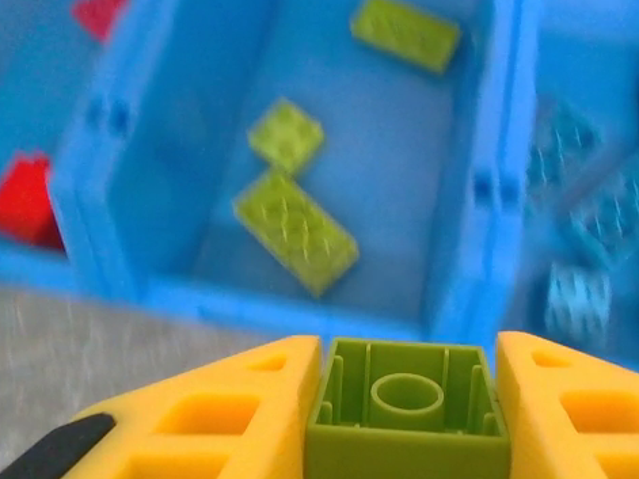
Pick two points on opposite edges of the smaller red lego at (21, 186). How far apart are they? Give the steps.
Physical size ≈ 4.5 cm
Edges: (21, 155), (21, 240)
Size in the image = 240 - 155 = 85 px
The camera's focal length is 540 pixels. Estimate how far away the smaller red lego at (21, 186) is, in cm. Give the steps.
Distance from the camera = focal length · physical size / size in the image = 540 · 4.5 / 85 = 28.6 cm
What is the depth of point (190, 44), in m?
0.241
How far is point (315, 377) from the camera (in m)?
0.087
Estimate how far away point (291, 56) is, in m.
0.341
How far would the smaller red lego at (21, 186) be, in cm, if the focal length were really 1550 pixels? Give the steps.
Distance from the camera = focal length · physical size / size in the image = 1550 · 4.5 / 85 = 82.1 cm
